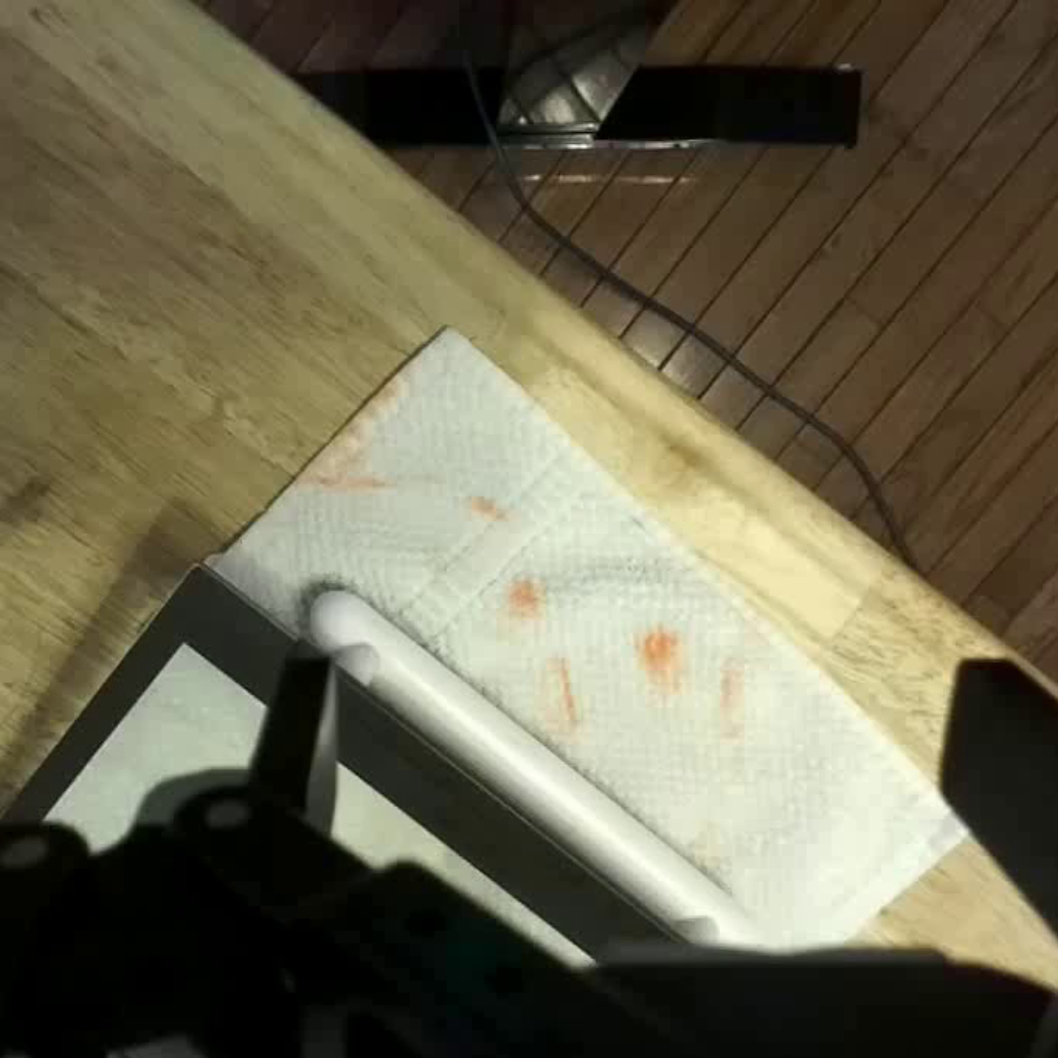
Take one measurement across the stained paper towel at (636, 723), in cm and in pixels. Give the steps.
Physical size: about 27.0 cm
Endpoints: (329, 445), (858, 925)
Size in pixels = sqrt((858 - 329)^2 + (925 - 445)^2) = 714 px
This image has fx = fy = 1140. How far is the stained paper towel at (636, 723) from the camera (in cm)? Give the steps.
Distance = focal length * physical size / size in pixels = 1140 * 27.0 / 714 = 43.1 cm
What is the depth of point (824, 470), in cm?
120.2
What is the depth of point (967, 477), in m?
1.198
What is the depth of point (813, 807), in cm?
42.7
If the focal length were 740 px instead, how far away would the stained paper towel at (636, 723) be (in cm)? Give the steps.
Distance = focal length * physical size / size in pixels = 740 * 27.0 / 714 = 28.0 cm
